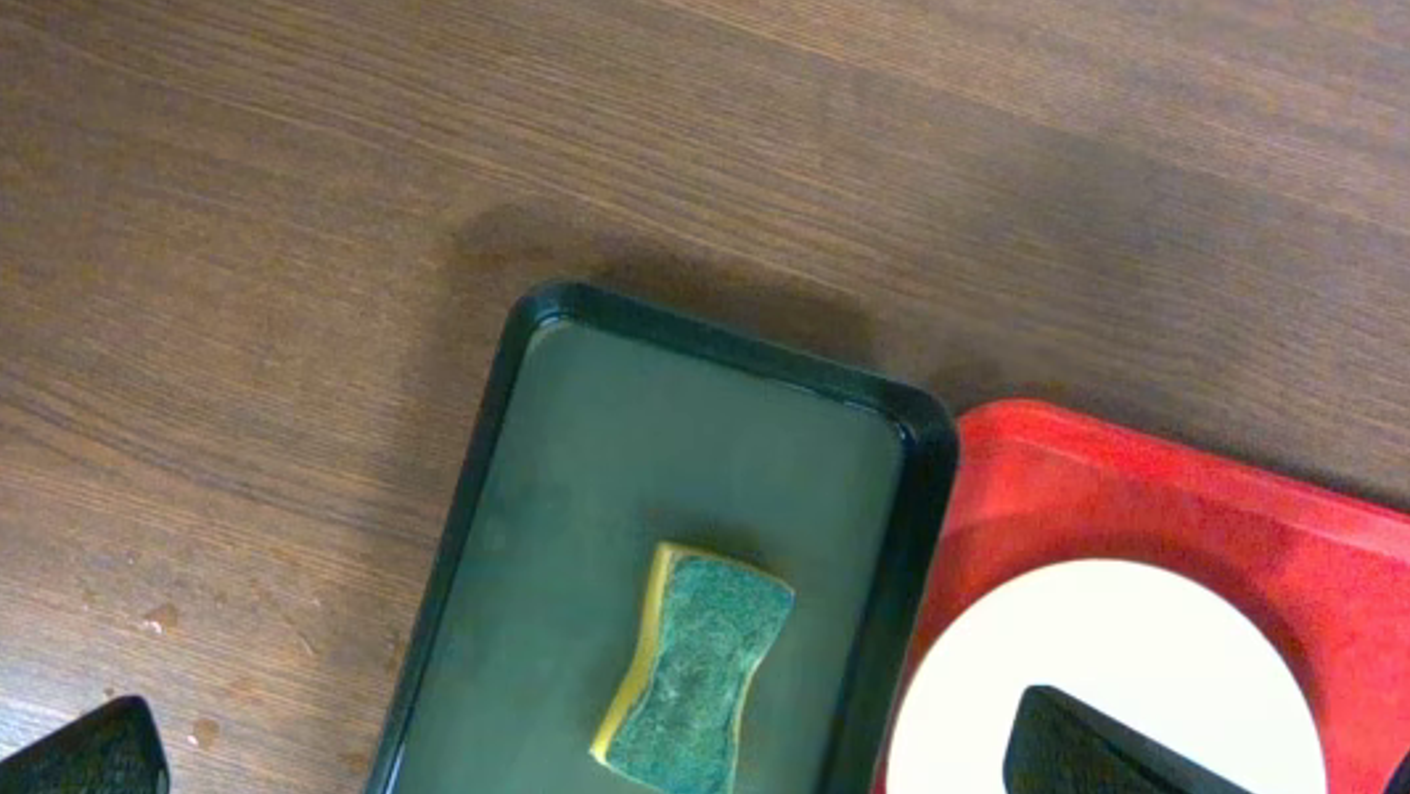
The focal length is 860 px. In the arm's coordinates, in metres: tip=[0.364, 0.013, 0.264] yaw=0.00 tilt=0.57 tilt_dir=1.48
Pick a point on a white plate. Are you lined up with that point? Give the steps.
White plate: pixel (1109, 631)
Where the gripper would land: (551, 583)
Error right in the picture ≈ 0.244 m
Error up in the picture ≈ -0.019 m
Picture right, in the arm's axes = (cos(yaw), sin(yaw)) = (cos(0.00), sin(0.00)) = (1.000, 0.000)
Picture up, in the arm's axes = (-sin(yaw), cos(yaw)) = (0.000, 1.000)
Move = error right · picture right + error up · picture up = 0.244 · (1.000, 0.000) + (-0.019) · (0.000, 1.000) = (0.244, -0.019) m
New position = tip + move = (0.364, 0.013) + (0.244, -0.019) = (0.608, -0.006) m
Distance to move = √(0.244² + (-0.019)²) = 0.245 m
Lined up (within 0.02 m)? 0.245 ≥ 0.02, so no
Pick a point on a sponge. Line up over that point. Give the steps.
Sponge: pixel (715, 607)
Where the gripper would land: (551, 583)
Error right in the picture ≈ 0.065 m
Error up in the picture ≈ -0.008 m
Picture right, in the arm's axes = (cos(yaw), sin(yaw)) = (cos(0.00), sin(0.00)) = (1.000, 0.000)
Picture up, in the arm's axes = (-sin(yaw), cos(yaw)) = (0.000, 1.000)
Move = error right · picture right + error up · picture up = 0.065 · (1.000, 0.000) + (-0.008) · (0.000, 1.000) = (0.065, -0.008) m
New position = tip + move = (0.364, 0.013) + (0.065, -0.008) = (0.429, 0.005) m
Distance to move = √(0.065² + (-0.008)²) = 0.065 m
Lined up before moving (within 0.02 m)? 0.065 ≥ 0.02, so no
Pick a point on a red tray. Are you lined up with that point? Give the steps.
Red tray: pixel (1075, 488)
Where the gripper would land: (551, 583)
Error right in the picture ≈ 0.234 m
Error up in the picture ≈ 0.044 m
Picture right, in the arm's axes = (cos(yaw), sin(yaw)) = (cos(0.00), sin(0.00)) = (1.000, 0.000)
Picture up, in the arm's axes = (-sin(yaw), cos(yaw)) = (0.000, 1.000)
Move = error right · picture right + error up · picture up = 0.234 · (1.000, 0.000) + 0.044 · (0.000, 1.000) = (0.234, 0.044) m
New position = tip + move = (0.364, 0.013) + (0.234, 0.044) = (0.598, 0.057) m
Distance to move = √(0.234² + 0.044²) = 0.238 m
Lined up (within 0.02 m)? 0.238 ≥ 0.02, so no
